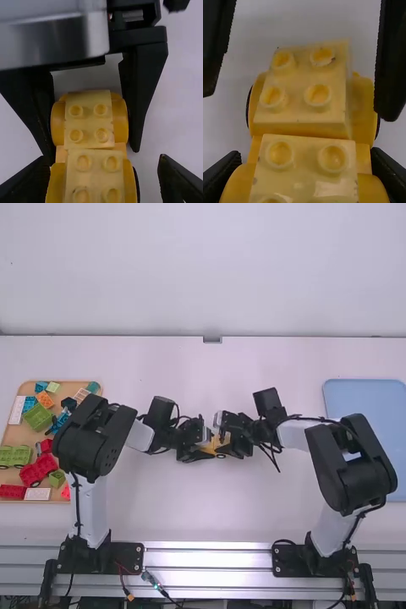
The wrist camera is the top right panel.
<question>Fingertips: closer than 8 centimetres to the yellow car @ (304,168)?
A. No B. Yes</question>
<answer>B</answer>
